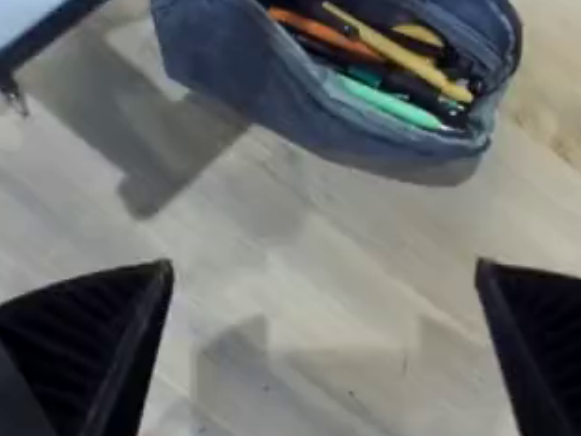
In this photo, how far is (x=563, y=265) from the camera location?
459mm

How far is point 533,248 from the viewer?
0.460m

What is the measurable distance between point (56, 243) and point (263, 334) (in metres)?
0.146

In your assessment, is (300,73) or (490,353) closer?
(300,73)

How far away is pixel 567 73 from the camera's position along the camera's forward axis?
0.479 m

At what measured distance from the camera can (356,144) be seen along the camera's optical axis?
44.1 centimetres

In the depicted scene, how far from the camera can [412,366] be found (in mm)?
445

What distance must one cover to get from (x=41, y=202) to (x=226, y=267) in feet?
0.416

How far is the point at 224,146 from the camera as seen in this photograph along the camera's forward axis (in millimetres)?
460

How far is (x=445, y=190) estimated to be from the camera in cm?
46.3

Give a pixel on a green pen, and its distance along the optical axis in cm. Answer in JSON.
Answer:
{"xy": [391, 101], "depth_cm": 42.0}

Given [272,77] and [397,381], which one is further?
[397,381]

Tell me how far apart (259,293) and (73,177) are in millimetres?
144

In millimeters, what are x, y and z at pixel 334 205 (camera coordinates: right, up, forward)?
(30, 8, 458)

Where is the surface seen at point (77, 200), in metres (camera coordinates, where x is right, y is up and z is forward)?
(-0.139, 0.012, 0.450)

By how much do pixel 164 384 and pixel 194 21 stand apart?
22.7 centimetres

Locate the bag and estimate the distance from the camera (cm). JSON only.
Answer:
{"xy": [345, 49], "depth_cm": 43.5}

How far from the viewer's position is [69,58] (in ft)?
1.518
